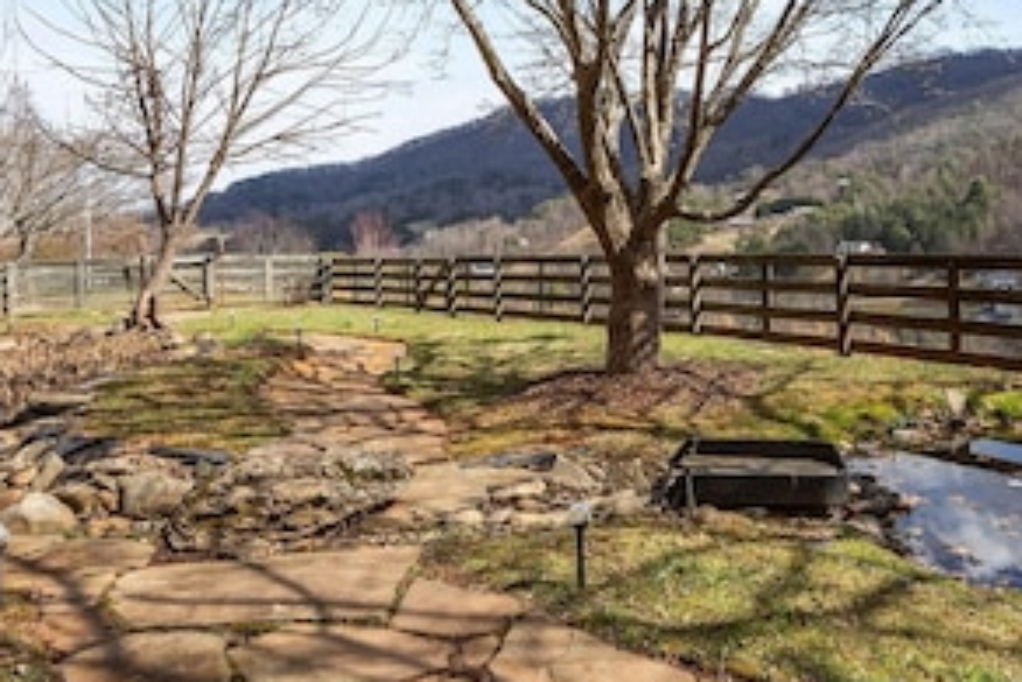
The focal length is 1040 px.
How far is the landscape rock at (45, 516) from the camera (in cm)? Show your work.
Edges: (3, 513), (77, 519)
Physical size ≈ 36.5 cm
Apparent size = sqrt((77 - 3)^2 + (519 - 513)^2) = 74 px
Distance from the camera = focal length * physical size / apparent size = 1040 * 36.5 / 74 = 513.0 cm
